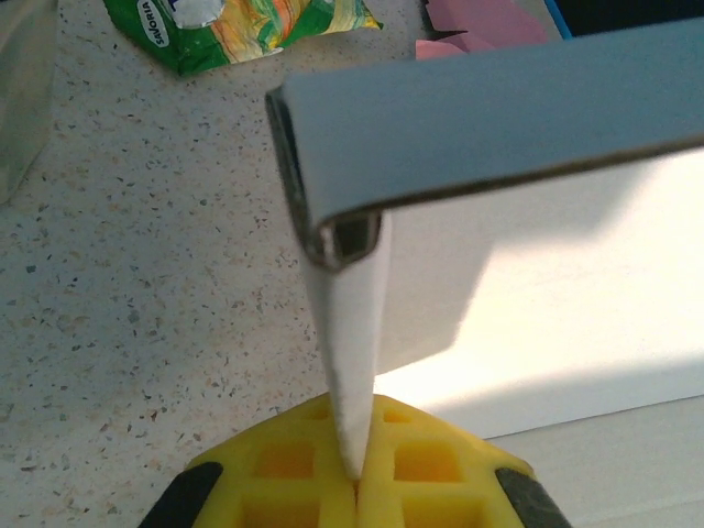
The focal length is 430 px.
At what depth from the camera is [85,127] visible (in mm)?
183

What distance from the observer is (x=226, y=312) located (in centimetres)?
19.3

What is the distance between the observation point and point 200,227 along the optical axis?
199 mm

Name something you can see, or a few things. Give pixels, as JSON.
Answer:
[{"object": "box wall", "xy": [528, 253]}]

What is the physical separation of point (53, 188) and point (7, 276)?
0.127 feet

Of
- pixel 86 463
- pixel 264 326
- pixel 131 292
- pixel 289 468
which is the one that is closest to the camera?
pixel 289 468

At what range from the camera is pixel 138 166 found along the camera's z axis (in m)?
0.19

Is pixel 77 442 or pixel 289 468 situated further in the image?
pixel 77 442

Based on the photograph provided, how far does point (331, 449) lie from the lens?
0.222ft

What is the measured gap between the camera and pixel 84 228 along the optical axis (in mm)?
170

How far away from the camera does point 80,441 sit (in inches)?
5.83

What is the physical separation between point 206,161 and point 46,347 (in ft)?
0.35

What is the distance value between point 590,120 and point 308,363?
0.606ft

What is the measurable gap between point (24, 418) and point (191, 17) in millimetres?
193

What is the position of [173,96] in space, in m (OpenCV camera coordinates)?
(-0.089, -0.084, 0.213)

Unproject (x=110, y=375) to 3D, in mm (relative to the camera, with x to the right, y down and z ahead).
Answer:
(-91, 42, 159)

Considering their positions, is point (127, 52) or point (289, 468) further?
point (127, 52)

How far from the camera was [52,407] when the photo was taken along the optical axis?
14.6 cm
